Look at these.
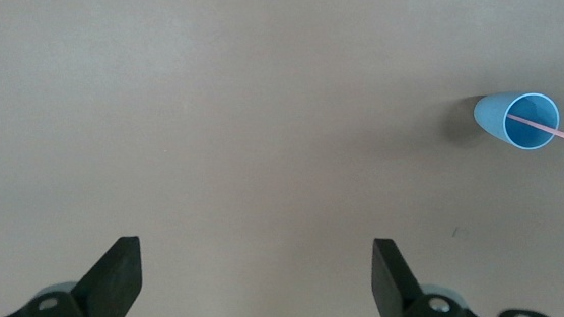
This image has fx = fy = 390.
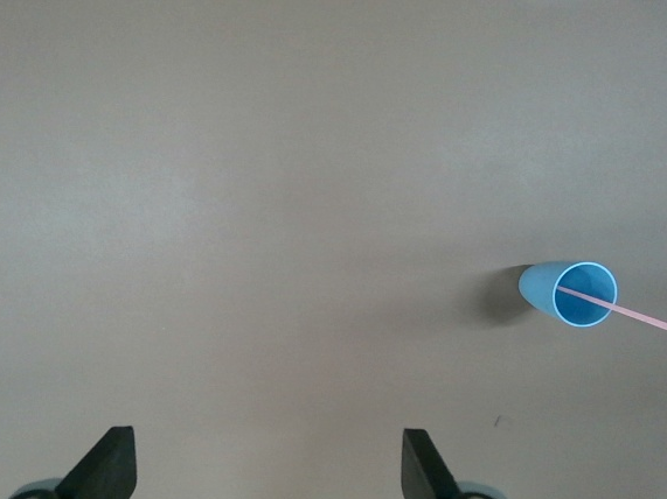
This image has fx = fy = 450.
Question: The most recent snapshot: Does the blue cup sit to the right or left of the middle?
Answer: Right

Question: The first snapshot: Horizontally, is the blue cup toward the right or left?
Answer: Right

